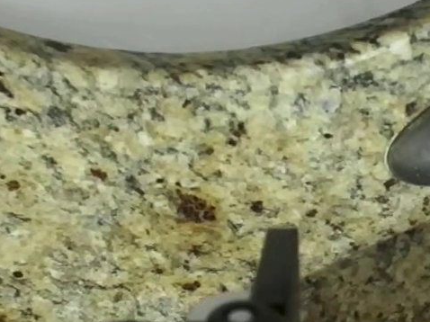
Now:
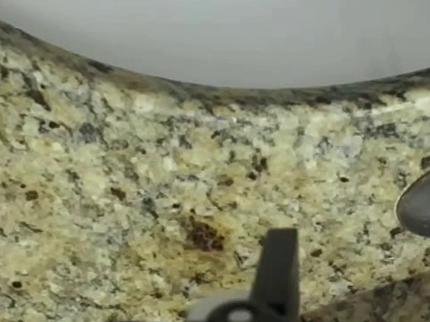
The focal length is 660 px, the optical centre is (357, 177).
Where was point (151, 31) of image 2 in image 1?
[106, 3]
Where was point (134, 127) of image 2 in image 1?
[102, 105]
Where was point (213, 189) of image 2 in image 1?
[195, 159]
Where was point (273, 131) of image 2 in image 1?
[246, 93]
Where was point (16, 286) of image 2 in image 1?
[17, 276]
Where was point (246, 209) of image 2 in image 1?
[232, 176]
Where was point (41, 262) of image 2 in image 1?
[37, 249]
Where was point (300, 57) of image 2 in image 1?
[267, 11]
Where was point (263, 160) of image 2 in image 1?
[240, 125]
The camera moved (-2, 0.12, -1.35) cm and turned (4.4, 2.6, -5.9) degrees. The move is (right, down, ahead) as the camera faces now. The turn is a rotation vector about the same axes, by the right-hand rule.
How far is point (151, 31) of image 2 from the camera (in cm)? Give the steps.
Same point in image 1: (106, 3)
Lens distortion: small
Corrected for the turn = (106, 3) rotated by (-4.4, -2.6, 5.9) degrees = (93, 27)
Parallax in x = 93 - 151 = -58 px
Pixels from centre = 93 - 357 = -264 px
Depth = (focal length * move right - pixels from centre * move ahead) / parallax = (660 * (-2) - (-264) * (-1.35)) / (-58) = (-1320 - 356.4) / (-58) = -1676.4 / (-58) = 28.9 cm
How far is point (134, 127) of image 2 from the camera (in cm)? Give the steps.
Same point in image 1: (102, 105)
Lens distortion: small
Corrected for the turn = (102, 105) rotated by (-4.4, -2.6, 5.9) degrees = (75, 127)
Parallax in x = 75 - 134 = -59 px
Pixels from centre = 75 - 357 = -282 px
Depth = (focal length * move right - pixels from centre * move ahead) / parallax = (660 * (-2) - (-282) * (-1.35)) / (-59) = (-1320 - 380.7) / (-59) = -1700.7 / (-59) = 28.8 cm
